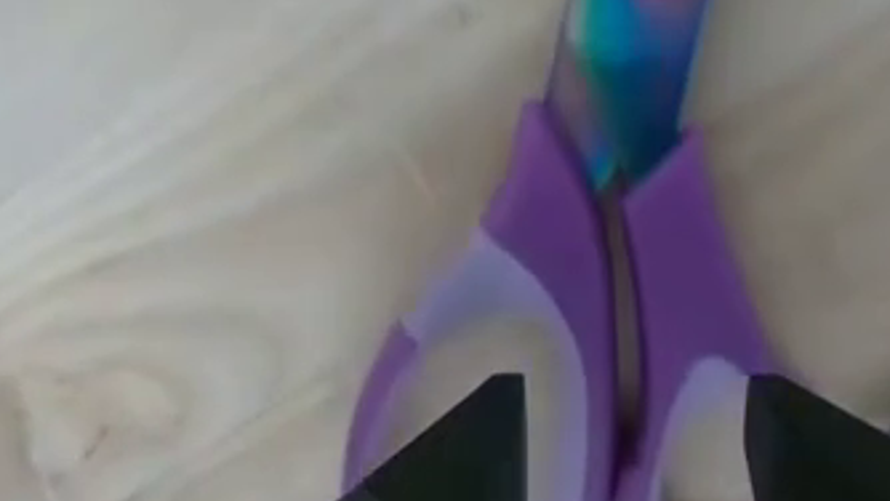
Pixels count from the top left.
Q: If the goal is to get the scissors nearer the photo's vertical midline, should I tap its left or right side?
A: right
Q: Would turning the camera left reduce the error in centring the scissors?
A: no
